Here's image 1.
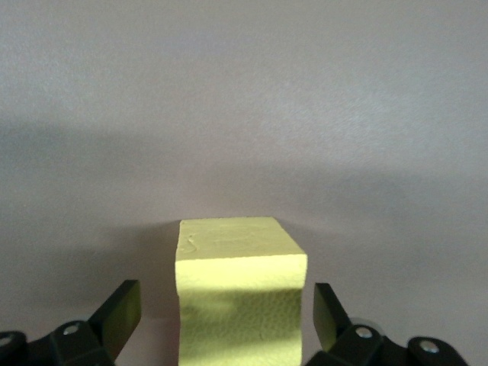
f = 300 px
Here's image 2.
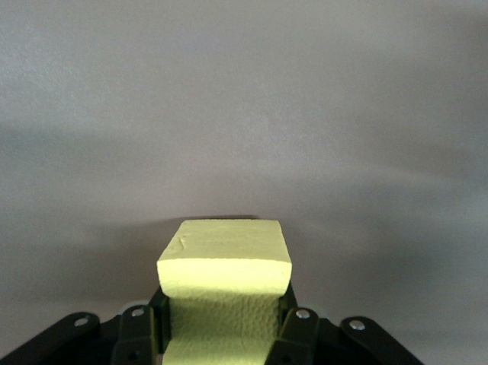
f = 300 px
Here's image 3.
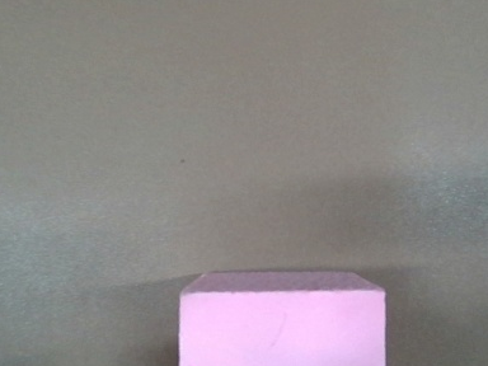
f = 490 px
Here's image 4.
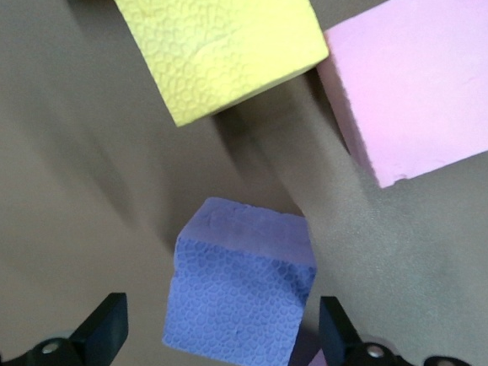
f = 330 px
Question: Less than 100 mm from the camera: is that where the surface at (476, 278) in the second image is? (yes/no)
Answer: No

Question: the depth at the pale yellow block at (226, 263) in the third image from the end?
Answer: 123 mm

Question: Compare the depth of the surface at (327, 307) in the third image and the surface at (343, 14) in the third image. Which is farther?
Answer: The surface at (343, 14) in the third image

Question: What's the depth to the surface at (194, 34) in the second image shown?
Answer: 177 mm

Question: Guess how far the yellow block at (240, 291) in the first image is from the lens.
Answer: 127 mm

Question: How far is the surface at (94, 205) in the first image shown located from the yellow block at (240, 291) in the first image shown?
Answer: 102 mm

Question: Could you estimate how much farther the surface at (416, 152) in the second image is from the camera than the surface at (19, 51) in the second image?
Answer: 59 mm

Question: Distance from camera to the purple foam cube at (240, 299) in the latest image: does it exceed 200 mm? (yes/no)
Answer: No

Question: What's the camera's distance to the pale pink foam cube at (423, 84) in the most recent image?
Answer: 111 mm

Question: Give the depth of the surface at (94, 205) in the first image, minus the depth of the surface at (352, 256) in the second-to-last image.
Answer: -28 mm

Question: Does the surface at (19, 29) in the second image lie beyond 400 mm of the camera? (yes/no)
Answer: No

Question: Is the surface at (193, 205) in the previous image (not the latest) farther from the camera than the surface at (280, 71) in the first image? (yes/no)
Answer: Yes

